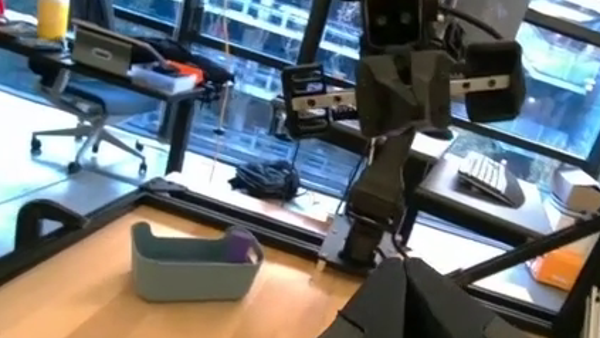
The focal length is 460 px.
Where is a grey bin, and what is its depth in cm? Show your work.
Location: (192, 267)
Edge pixels: (132, 262), (263, 262)
Size in the image = 263 - 132 = 131 px
Physical size: about 15.3 cm
Depth = focal length * physical size / size in the image = 460 * 15.3 / 131 = 53.7 cm
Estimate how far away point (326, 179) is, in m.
3.44
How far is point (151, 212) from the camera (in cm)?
72.4
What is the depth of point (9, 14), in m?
2.12
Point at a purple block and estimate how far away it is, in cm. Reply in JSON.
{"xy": [239, 242], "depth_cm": 59.1}
